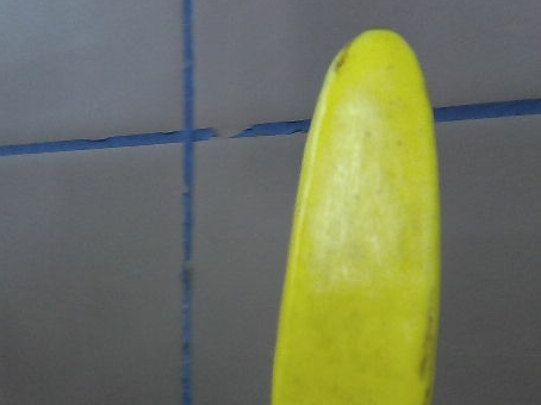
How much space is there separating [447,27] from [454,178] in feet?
0.341

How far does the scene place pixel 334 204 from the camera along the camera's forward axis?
0.115m

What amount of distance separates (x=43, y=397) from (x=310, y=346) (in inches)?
19.35

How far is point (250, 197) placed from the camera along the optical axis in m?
0.439

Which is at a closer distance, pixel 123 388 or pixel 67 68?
pixel 123 388

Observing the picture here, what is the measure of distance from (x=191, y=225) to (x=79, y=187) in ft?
0.440

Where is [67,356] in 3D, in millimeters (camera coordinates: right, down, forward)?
(-190, 145, 511)

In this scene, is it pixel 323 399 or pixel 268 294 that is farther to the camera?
pixel 268 294

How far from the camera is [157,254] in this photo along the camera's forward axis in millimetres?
475

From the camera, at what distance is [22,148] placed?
56.4 centimetres

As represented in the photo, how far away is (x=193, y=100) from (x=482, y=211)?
25.1 cm

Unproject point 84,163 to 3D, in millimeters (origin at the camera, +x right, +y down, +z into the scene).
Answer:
(-176, -36, 524)

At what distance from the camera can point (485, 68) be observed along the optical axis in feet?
1.211

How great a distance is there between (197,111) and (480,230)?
0.814ft

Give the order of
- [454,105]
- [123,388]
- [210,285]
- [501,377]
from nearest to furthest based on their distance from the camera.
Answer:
[501,377] < [454,105] < [210,285] < [123,388]

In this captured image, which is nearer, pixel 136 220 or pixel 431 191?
pixel 431 191

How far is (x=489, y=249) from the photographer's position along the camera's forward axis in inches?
14.01

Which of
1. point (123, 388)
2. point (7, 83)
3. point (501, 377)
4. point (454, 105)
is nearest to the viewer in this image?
point (501, 377)

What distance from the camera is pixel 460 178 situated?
1.210 ft

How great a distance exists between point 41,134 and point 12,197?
7.2 cm

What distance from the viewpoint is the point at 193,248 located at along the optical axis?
1.507 ft

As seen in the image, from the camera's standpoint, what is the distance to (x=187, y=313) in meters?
0.456

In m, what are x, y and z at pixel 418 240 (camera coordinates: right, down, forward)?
(0.031, 0.008, 0.113)
